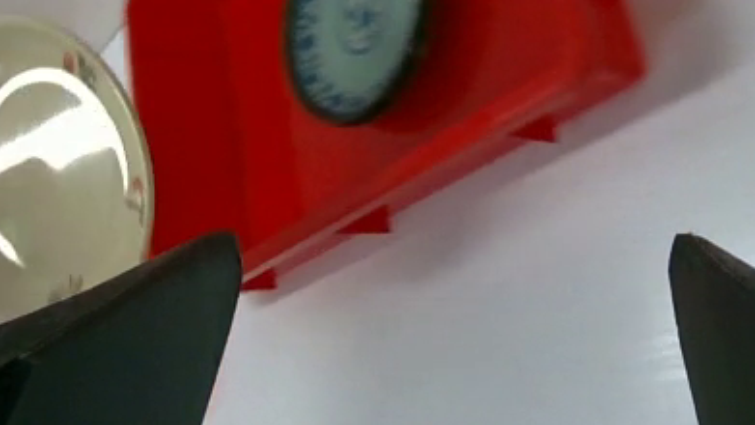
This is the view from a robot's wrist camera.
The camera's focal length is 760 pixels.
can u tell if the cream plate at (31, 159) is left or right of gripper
Left
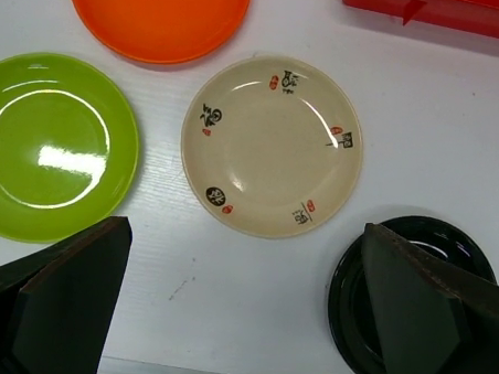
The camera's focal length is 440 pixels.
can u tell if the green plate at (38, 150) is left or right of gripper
Left
